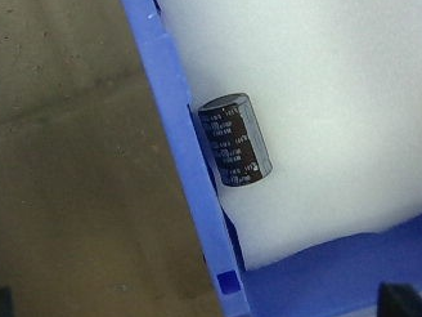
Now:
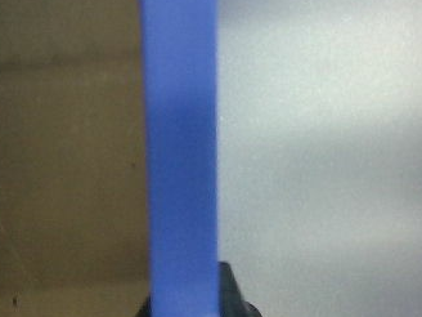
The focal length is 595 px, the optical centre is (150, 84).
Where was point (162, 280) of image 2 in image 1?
moved
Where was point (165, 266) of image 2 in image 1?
moved
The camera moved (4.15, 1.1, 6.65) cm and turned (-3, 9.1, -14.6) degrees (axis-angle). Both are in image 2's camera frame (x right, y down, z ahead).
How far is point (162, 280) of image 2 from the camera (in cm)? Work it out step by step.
Same point in image 1: it moved, so can't triangulate
Estimated depth: about 10.5 cm
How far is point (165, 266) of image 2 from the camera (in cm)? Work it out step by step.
Same point in image 1: it moved, so can't triangulate
Estimated depth: about 10.4 cm
